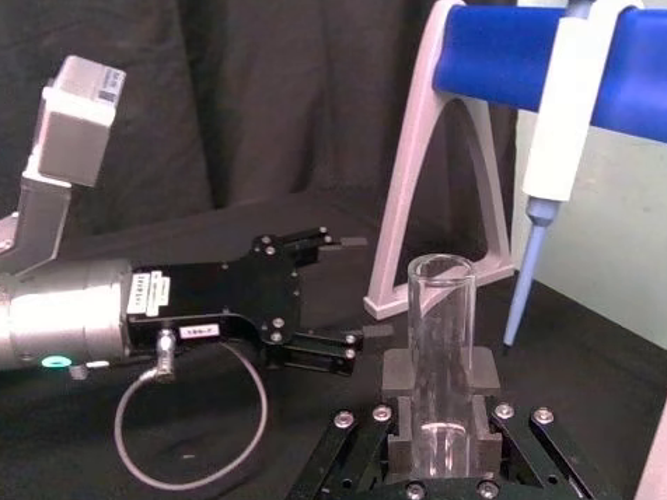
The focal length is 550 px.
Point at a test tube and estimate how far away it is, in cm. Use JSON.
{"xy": [450, 367], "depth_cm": 14.3}
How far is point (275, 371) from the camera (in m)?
0.439
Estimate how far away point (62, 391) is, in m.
0.418
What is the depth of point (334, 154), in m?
0.829
